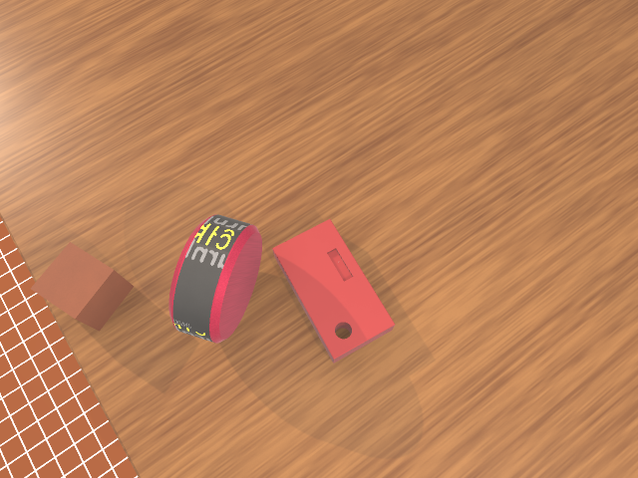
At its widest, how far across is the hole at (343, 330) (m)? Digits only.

0.012

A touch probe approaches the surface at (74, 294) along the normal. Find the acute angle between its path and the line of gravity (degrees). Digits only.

0

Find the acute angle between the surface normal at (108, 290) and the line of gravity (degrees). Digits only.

90

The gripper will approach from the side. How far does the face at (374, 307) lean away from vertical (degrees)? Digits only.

90

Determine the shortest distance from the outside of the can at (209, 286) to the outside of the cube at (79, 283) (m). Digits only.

0.056

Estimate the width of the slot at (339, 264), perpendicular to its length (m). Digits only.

0.008

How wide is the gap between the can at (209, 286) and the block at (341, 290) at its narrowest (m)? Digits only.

0.009

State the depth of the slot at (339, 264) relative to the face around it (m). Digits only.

0.003

